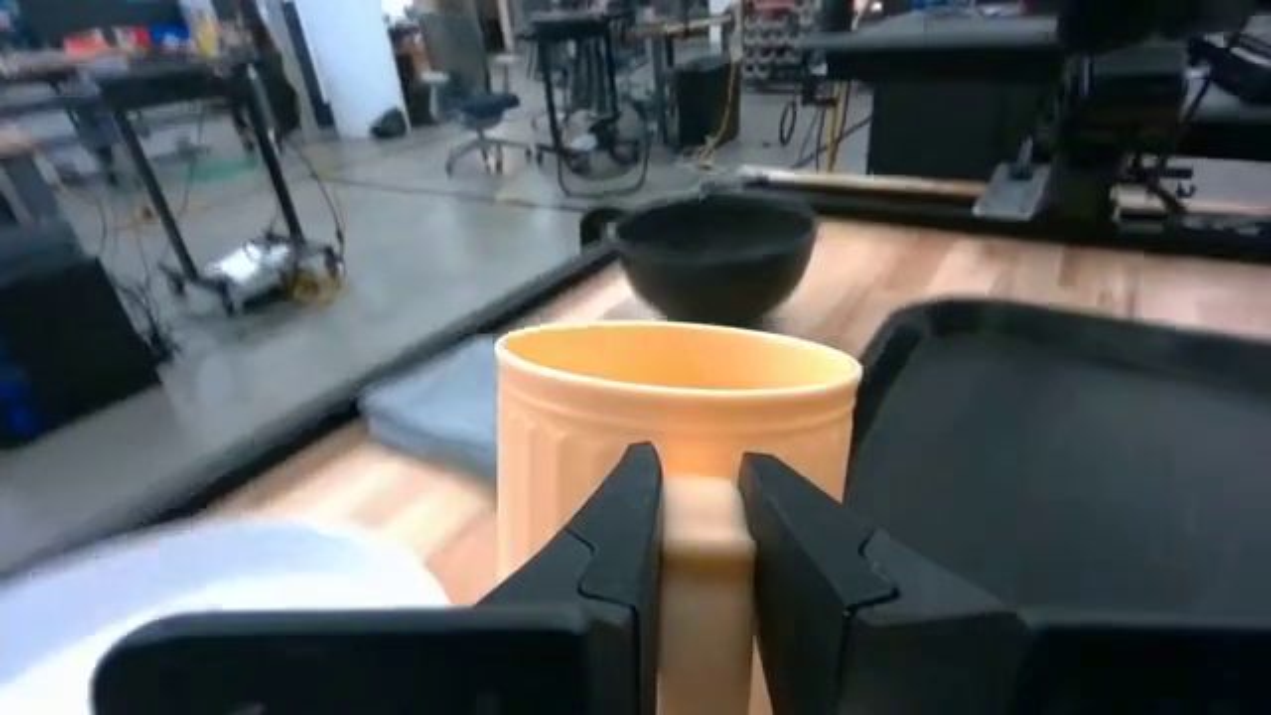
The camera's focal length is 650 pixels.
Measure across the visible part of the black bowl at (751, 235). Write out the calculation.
Real span ≈ 13.0 cm
Opposite edges: (620, 260), (809, 260)
Span in the image = 809 - 620 = 189 px
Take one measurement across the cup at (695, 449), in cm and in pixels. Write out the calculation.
Real span ≈ 7.4 cm
Opposite edges: (499, 449), (848, 449)
Span in the image = 848 - 499 = 349 px
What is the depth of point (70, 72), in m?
2.478
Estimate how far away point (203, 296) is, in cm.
305.1
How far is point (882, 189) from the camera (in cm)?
71.1
